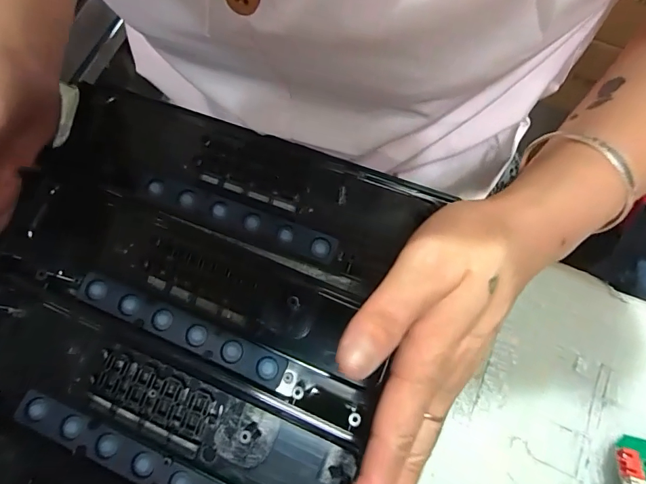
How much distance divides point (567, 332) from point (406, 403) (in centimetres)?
12.6

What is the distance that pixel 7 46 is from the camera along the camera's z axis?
20.8 cm

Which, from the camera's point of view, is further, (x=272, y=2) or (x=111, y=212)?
(x=111, y=212)

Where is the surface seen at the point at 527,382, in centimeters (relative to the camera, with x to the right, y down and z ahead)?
(11.0, 7.6, 23.7)

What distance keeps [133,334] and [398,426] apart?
151 mm

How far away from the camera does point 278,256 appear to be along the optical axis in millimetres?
251

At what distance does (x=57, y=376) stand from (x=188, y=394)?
0.075 meters

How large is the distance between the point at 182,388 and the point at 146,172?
0.135 m

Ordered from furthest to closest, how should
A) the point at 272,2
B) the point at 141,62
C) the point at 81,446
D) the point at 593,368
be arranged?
the point at 141,62 > the point at 593,368 > the point at 81,446 > the point at 272,2

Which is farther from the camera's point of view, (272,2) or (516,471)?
(516,471)

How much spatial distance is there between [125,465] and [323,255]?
153mm

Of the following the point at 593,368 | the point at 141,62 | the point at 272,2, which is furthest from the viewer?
the point at 141,62

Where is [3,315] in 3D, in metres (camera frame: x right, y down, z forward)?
(-0.187, 0.043, 0.237)

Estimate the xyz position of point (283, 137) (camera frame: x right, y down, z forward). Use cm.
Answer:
(-2.4, -6.2, 24.6)

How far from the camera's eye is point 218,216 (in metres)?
0.254

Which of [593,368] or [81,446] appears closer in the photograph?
[81,446]

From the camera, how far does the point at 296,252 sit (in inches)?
9.92

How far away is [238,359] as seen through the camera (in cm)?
23.1

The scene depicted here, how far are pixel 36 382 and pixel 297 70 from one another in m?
0.215

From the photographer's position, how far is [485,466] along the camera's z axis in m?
0.227

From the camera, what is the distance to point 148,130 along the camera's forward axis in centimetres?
26.8

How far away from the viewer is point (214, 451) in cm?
21.9

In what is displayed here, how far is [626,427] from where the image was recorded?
0.233 metres
